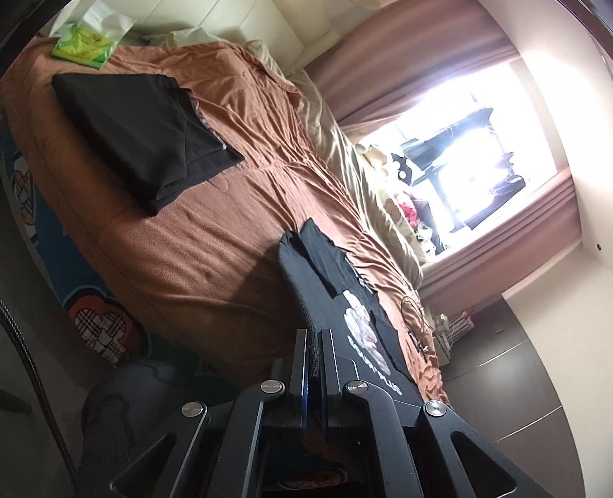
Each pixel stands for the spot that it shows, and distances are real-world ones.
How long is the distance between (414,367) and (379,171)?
1.481 m

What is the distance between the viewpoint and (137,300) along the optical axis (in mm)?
222

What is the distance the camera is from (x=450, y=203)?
7.545 feet

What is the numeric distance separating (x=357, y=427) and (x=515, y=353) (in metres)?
2.257

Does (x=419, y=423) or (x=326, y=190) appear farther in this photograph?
(x=326, y=190)

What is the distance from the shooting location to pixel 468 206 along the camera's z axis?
7.334 ft

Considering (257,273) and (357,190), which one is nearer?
(257,273)

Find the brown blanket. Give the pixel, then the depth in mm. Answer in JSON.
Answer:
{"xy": [210, 214], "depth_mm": 369}

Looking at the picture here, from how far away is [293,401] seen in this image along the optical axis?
0.069 metres

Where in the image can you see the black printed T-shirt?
[350,305]

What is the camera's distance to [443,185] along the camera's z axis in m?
2.244

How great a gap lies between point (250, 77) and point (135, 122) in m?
0.588

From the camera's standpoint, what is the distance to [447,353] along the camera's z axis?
176.7 cm

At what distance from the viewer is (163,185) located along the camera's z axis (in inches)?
9.25

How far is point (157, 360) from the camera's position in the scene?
0.295 m

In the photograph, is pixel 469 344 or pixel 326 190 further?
pixel 469 344

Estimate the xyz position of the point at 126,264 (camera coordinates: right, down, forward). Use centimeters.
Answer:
(-18.5, 1.1, 21.4)

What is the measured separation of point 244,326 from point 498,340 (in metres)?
2.257

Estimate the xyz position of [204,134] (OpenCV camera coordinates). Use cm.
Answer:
(-19.1, -21.8, 41.7)
